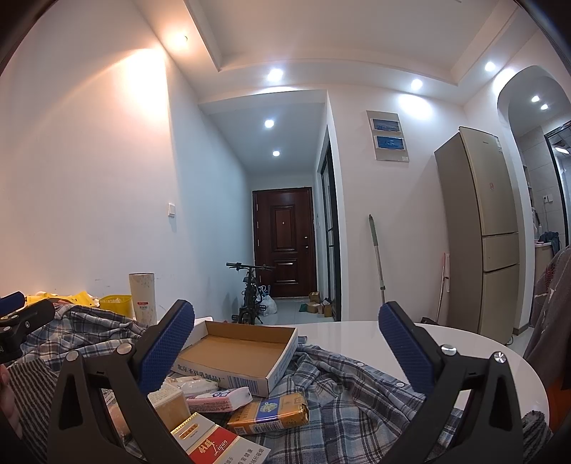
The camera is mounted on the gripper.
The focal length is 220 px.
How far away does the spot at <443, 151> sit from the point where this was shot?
139.3 cm
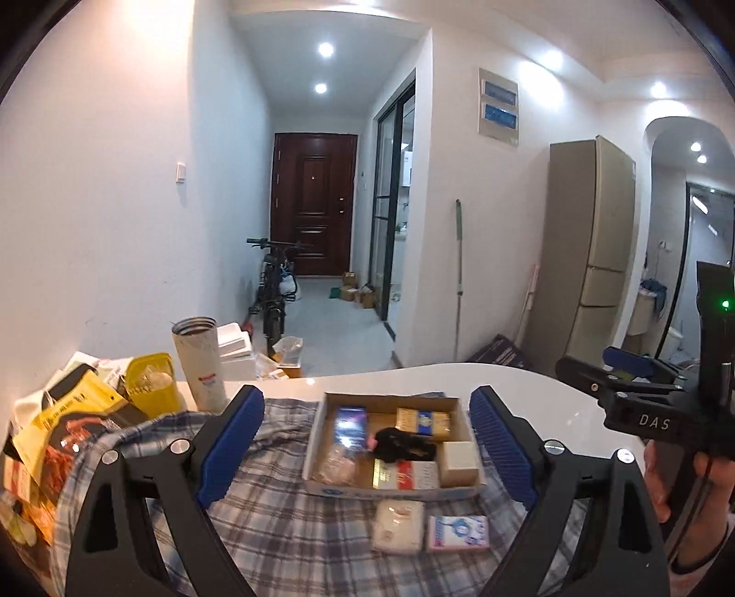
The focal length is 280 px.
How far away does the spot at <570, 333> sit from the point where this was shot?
146.1 cm
